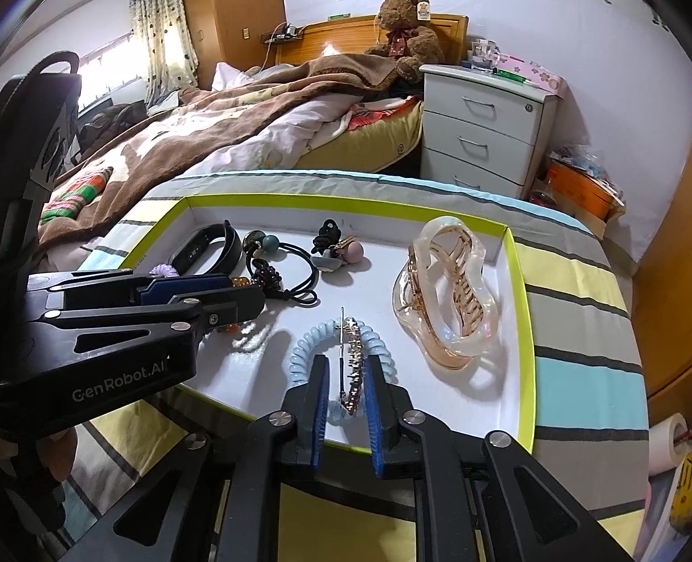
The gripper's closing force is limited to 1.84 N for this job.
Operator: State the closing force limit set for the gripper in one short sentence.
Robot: The gripper's closing force is limited to 1.84 N.
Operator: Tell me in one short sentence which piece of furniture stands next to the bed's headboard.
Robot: A pale chest of drawers stands next to the headboard.
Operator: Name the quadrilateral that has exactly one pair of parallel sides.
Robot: A trapezoid (trapezium in British English)
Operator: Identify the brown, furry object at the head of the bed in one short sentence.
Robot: It is a teddy bear.
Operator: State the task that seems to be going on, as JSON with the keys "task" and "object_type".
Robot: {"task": "picking up or placing items in a tray", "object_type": "hair accessories"}
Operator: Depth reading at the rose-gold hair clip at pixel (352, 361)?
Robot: I'd say 0.127 meters.
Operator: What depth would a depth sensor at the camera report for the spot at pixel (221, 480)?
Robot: It's 0.058 meters away.
